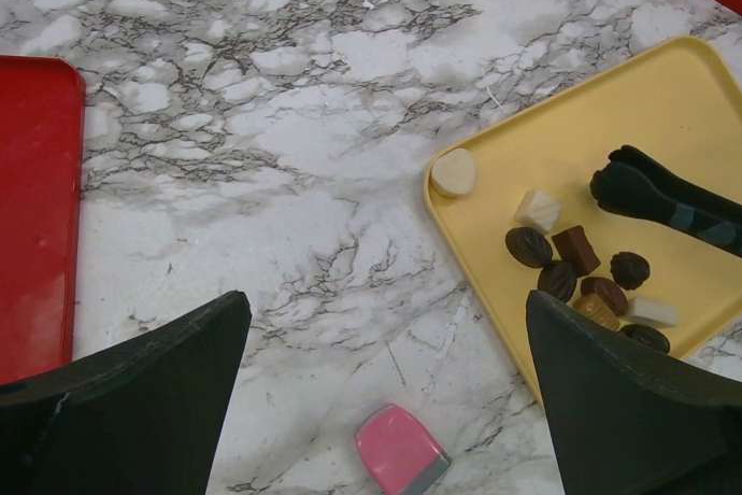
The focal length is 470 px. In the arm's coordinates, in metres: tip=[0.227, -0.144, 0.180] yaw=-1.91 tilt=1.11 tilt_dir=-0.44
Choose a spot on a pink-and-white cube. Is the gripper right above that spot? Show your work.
Pink-and-white cube: pixel (400, 452)
Going straight down, the gripper lands at: (344, 328)
Offset right in the picture ~ 0.033 m
Offset up in the picture ~ -0.075 m
Picture right, in the arm's axes = (cos(yaw), sin(yaw)) = (cos(-1.91), sin(-1.91)) = (-0.333, -0.943)
Picture up, in the arm's axes = (-sin(yaw), cos(yaw)) = (0.943, -0.333)
Move = offset right * picture right + offset up * picture up = 0.033 * (-0.333, -0.943) + (-0.075) * (0.943, -0.333) = (-0.082, -0.006) m
Goal = tip + move = (0.227, -0.144) + (-0.082, -0.006) = (0.145, -0.150) m
Length of the move = sqrt((-0.082)**2 + (-0.006)**2) = 0.082 m
Lined up (within 0.02 m)? 0.082 >= 0.02, so no
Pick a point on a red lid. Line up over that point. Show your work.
Red lid: pixel (2, 215)
Going straight down, the gripper lands at: (344, 328)
Offset right in the picture ~ -0.207 m
Offset up in the picture ~ 0.065 m
Picture right, in the arm's axes = (cos(yaw), sin(yaw)) = (cos(-1.91), sin(-1.91)) = (-0.333, -0.943)
Picture up, in the arm's axes = (-sin(yaw), cos(yaw)) = (0.943, -0.333)
Move = offset right * picture right + offset up * picture up = -0.207 * (-0.333, -0.943) + 0.065 * (0.943, -0.333) = (0.130, 0.174) m
Goal = tip + move = (0.227, -0.144) + (0.130, 0.174) = (0.357, 0.030) m
Length of the move = sqrt(0.130**2 + 0.174**2) = 0.217 m
Lined up before moving (within 0.02 m)? 0.217 >= 0.02, so no
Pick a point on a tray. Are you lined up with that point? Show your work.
Tray: pixel (691, 96)
Going straight down, the gripper lands at: (344, 328)
Offset right in the picture ~ 0.296 m
Offset up in the picture ~ 0.199 m
Picture right, in the arm's axes = (cos(yaw), sin(yaw)) = (cos(-1.91), sin(-1.91)) = (-0.333, -0.943)
Picture up, in the arm's axes = (-sin(yaw), cos(yaw)) = (0.943, -0.333)
Move = offset right * picture right + offset up * picture up = 0.296 * (-0.333, -0.943) + 0.199 * (0.943, -0.333) = (0.089, -0.345) m
Goal = tip + move = (0.227, -0.144) + (0.089, -0.345) = (0.316, -0.489) m
Length of the move = sqrt(0.089**2 + (-0.345)**2) = 0.356 m
Lined up (within 0.02 m)? 0.356 >= 0.02, so no
